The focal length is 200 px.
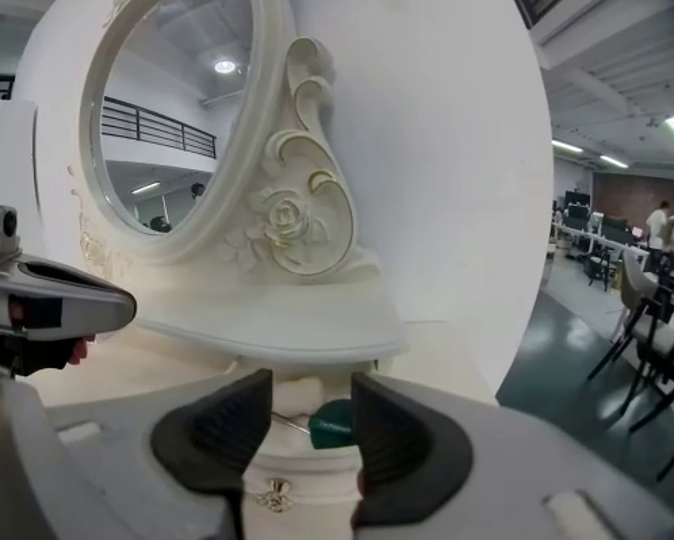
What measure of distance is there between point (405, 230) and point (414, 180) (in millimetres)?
64

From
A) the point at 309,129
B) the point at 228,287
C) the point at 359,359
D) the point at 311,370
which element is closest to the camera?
the point at 359,359

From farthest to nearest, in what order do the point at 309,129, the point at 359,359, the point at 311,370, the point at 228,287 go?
the point at 228,287, the point at 309,129, the point at 311,370, the point at 359,359

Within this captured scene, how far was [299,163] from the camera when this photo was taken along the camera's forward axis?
22.8 centimetres

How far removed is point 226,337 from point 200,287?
0.18 metres

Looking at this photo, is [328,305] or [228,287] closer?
[328,305]

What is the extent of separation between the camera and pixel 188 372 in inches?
8.95

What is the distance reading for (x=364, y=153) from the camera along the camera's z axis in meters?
0.23

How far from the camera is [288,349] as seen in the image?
161 mm

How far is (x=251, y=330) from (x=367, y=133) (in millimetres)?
258

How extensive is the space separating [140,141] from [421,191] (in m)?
5.09

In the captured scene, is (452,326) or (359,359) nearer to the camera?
(359,359)

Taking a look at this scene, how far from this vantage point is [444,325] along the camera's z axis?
0.31 m

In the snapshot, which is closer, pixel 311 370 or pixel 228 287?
pixel 311 370

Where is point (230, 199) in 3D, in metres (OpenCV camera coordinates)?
(-0.136, -0.093, 0.236)

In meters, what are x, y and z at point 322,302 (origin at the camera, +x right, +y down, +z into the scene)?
(-0.017, 0.039, 0.241)

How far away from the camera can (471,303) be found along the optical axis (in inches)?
11.83

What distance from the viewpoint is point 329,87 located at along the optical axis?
0.642 feet

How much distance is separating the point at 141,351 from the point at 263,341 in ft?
0.99

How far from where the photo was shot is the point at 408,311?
0.30 metres

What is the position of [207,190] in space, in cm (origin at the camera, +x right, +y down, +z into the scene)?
(-17.1, -10.9, 23.1)

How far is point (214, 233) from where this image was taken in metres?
0.26

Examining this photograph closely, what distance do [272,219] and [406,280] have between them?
0.20 m
